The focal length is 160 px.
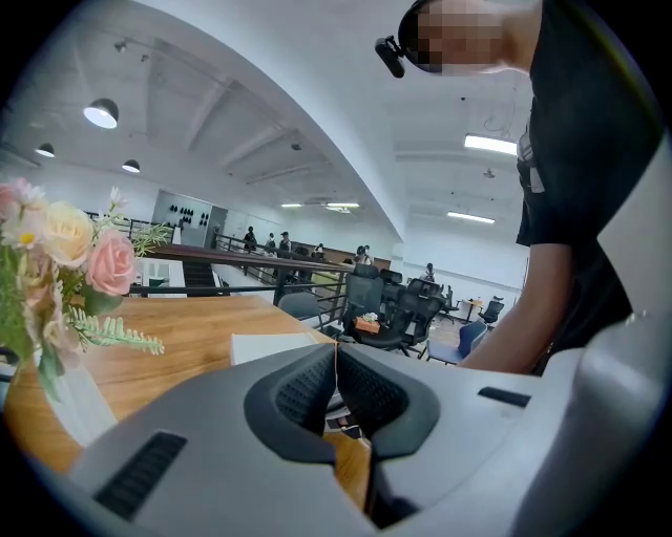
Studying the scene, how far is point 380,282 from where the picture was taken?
7.839 ft

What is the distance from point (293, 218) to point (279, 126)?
4057 millimetres

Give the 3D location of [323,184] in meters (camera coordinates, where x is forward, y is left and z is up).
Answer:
(5.515, 0.479, 3.116)

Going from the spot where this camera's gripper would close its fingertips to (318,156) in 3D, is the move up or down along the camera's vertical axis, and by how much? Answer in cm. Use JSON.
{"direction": "up", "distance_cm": 323.6}

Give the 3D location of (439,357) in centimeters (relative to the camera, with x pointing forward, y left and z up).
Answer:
(163.7, -129.0, -113.4)

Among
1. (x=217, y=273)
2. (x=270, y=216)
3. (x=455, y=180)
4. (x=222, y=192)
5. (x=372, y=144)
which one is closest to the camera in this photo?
(x=372, y=144)

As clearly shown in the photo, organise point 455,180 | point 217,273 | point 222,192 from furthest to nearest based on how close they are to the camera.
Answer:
point 222,192
point 217,273
point 455,180

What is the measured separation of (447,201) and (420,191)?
1.119 m

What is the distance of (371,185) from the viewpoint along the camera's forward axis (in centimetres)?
258.4

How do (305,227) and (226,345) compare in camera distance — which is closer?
(226,345)

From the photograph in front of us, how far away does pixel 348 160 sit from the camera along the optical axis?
1.854m

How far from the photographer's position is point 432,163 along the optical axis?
326.7 cm

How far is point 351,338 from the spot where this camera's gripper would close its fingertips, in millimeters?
1971

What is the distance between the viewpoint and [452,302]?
539.1 cm

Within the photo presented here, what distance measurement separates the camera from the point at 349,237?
663.4cm

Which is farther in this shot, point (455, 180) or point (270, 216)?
point (270, 216)

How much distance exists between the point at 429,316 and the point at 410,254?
4730mm

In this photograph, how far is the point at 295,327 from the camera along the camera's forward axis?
77.0 cm

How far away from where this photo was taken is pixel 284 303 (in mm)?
1083

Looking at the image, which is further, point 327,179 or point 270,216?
point 270,216

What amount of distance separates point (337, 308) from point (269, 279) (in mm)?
2606

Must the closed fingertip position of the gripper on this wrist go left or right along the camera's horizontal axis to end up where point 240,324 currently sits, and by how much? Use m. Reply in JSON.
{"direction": "left", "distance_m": 0.452}

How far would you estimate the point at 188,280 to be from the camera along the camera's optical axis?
11.324 ft

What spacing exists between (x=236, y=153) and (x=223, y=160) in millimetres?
953

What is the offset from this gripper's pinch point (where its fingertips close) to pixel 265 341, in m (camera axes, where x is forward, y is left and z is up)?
(0.345, 0.236, -0.184)

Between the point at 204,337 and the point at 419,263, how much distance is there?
6747mm

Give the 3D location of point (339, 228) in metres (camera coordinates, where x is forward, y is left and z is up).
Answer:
(6.703, -0.125, 1.691)
